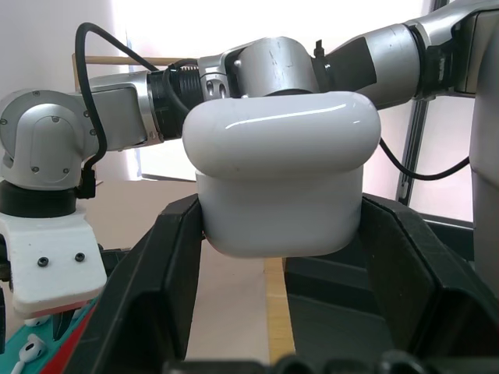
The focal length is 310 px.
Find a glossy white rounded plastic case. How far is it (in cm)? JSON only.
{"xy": [277, 160], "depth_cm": 7.7}
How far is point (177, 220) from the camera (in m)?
0.079
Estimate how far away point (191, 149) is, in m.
0.081
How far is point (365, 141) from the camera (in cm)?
7.7
